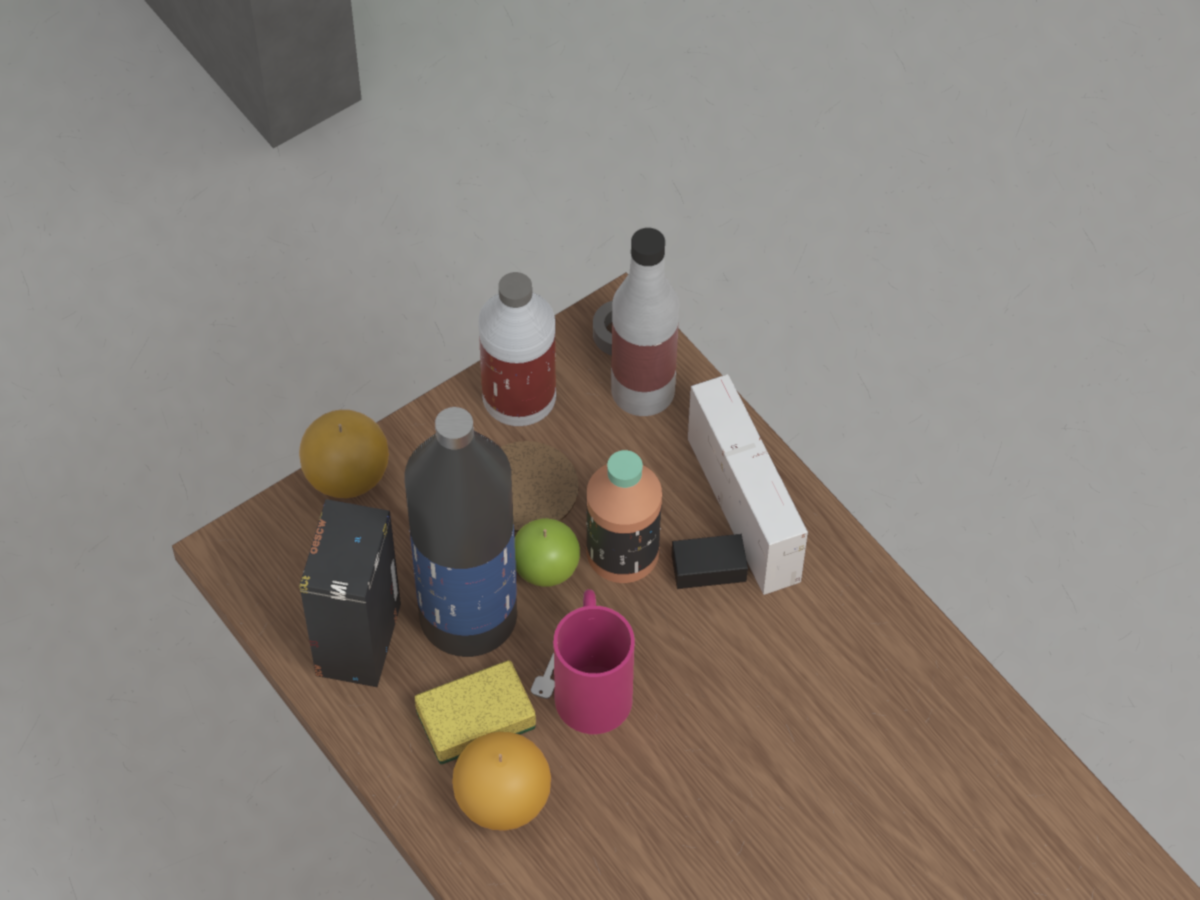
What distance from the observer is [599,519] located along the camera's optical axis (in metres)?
2.318

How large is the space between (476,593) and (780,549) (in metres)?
0.274

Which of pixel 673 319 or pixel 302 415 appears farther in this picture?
pixel 302 415

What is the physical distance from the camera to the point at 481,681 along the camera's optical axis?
90.85 inches

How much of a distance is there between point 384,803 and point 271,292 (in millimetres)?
1358

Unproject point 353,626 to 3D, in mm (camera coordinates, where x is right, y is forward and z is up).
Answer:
(-208, 2248, -149)

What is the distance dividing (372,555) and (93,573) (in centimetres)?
114.5

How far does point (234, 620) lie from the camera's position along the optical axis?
237.2 centimetres

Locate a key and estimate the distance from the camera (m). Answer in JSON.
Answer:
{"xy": [544, 683], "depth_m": 2.336}

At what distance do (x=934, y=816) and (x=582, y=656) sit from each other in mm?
333

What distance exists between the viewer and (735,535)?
239.2 cm

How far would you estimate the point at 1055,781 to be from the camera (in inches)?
90.21

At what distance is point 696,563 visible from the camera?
2.376 m

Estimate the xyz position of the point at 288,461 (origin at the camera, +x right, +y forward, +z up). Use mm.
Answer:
(-394, 3368, -15)

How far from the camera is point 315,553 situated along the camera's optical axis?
7.289 ft

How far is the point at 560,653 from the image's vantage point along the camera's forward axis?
2.285 metres

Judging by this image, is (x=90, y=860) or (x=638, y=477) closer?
(x=638, y=477)

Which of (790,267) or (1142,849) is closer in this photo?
(1142,849)
